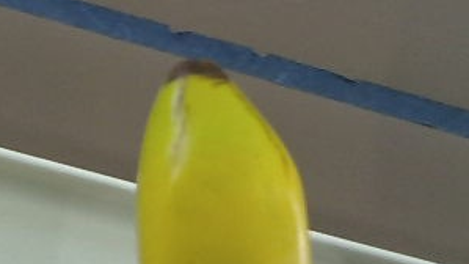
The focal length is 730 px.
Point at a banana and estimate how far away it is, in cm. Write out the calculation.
Pixel: (221, 209)
Opposite edges: (139, 237), (307, 228)
Size in the image = sqrt((307 - 139)^2 + (237 - 228)^2) = 168 px
Actual size: about 3.1 cm
Distance = focal length * actual size / size in the image = 730 * 3.1 / 168 = 13.5 cm
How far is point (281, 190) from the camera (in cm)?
13.3
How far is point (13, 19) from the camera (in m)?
0.256
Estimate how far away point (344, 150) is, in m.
0.255
